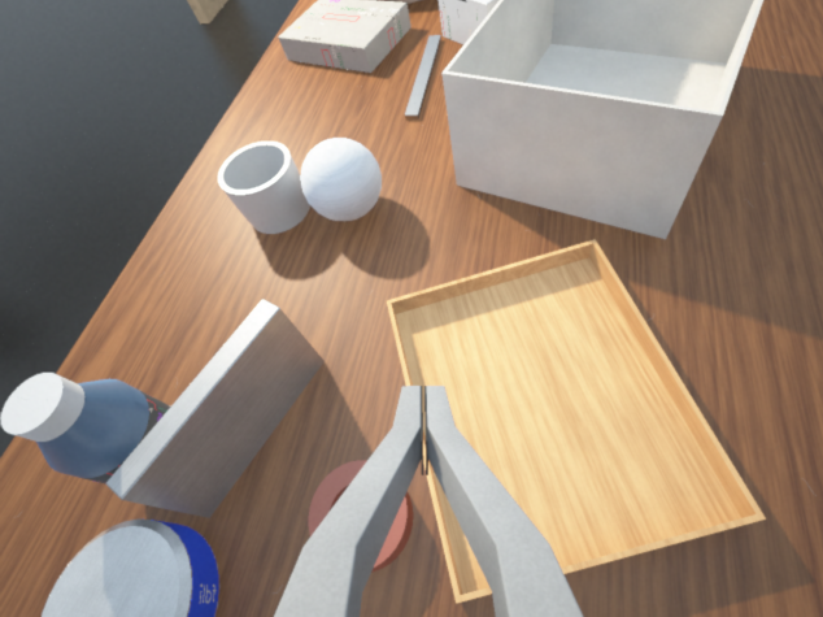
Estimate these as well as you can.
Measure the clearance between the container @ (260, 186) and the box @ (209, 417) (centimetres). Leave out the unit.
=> 13
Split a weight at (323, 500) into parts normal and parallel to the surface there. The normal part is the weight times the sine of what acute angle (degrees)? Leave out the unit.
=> 89
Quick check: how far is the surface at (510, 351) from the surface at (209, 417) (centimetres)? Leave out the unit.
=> 19
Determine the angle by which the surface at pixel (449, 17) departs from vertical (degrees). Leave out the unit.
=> 0
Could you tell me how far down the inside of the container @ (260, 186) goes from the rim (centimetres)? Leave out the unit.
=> 4
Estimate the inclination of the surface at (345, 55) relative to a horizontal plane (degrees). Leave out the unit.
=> 90
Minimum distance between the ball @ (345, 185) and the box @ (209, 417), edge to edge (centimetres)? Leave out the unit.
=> 11
